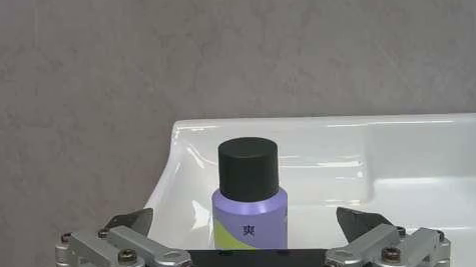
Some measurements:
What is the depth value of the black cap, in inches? 8.5 inches
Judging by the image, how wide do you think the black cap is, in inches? 1.3 inches
